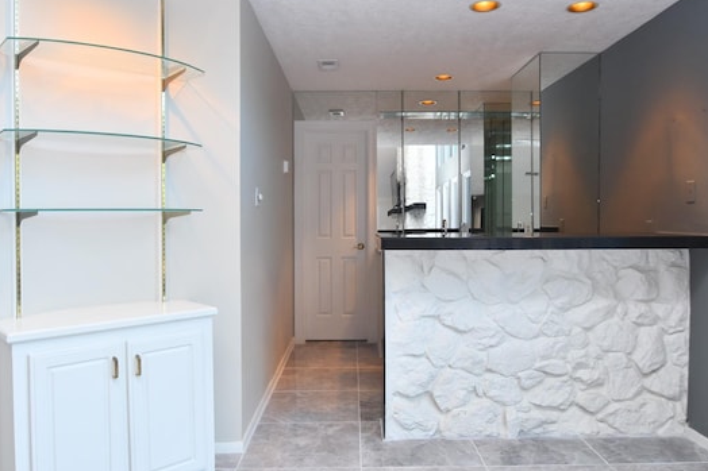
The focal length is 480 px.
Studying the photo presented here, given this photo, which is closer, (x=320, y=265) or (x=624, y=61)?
(x=624, y=61)

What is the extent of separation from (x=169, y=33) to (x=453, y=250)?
182cm

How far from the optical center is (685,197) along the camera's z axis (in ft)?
8.33

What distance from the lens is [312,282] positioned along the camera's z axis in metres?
4.81

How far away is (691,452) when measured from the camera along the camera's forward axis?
243 centimetres

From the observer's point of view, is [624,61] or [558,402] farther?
[624,61]

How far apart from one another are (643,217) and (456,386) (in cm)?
159

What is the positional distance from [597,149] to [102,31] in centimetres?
321

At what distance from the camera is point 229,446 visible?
2535 millimetres

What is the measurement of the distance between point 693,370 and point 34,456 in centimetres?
308

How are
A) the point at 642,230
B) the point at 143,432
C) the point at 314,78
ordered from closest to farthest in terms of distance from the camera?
the point at 143,432 → the point at 642,230 → the point at 314,78

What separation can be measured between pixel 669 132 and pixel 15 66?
10.7 ft

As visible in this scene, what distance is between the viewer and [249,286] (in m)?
2.71

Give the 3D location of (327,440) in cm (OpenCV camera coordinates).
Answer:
(-14, 111, 266)

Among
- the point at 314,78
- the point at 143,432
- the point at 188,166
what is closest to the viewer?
the point at 143,432

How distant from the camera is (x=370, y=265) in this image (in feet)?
15.6

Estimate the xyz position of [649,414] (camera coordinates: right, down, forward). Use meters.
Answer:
(1.62, 0.98, 2.62)

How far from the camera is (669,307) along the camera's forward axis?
2570 millimetres

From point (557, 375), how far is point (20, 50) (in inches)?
117

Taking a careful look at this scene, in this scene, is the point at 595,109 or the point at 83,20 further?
the point at 595,109

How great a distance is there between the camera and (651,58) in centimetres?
281

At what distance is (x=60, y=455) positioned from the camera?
6.15 ft

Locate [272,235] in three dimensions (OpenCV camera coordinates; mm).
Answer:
(-578, -3, 3430)
